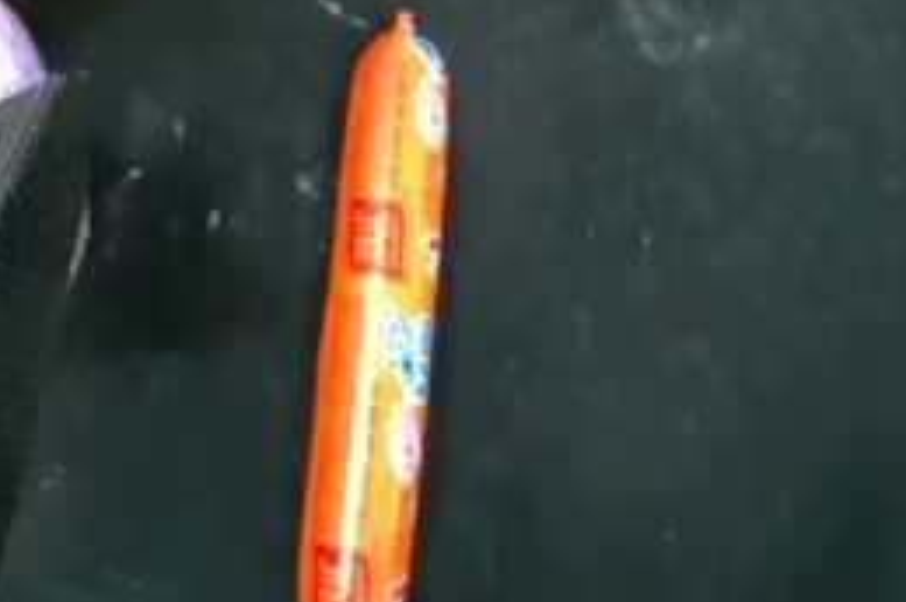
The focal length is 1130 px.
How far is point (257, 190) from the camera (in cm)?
32.6
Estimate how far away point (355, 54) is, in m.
0.345
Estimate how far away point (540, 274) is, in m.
0.339
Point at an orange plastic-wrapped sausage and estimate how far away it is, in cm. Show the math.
Location: (372, 397)
Edge pixels: (324, 340), (429, 350)
Size in the image = sqrt((429 - 324)**2 + (350 - 340)**2) = 105 px
True size ~ 2.8 cm
Distance = focal length * true size / size in the image = 1130 * 2.8 / 105 = 30.1 cm
